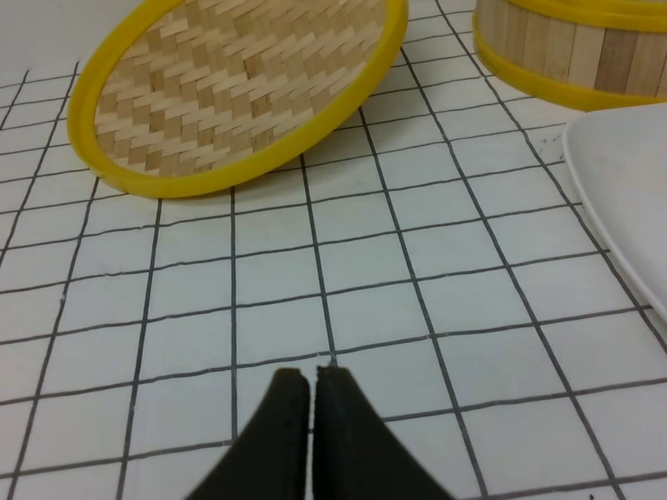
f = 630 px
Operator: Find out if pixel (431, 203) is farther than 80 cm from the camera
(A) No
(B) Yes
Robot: A
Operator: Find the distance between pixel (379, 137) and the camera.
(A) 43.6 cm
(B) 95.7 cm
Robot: A
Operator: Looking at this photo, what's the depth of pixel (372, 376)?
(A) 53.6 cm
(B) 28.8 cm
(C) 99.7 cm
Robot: B
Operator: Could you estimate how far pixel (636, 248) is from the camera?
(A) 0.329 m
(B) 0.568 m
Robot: A
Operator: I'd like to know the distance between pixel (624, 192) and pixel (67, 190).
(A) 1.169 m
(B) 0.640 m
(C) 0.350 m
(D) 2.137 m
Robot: C
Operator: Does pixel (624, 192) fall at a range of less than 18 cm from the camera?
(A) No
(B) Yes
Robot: A
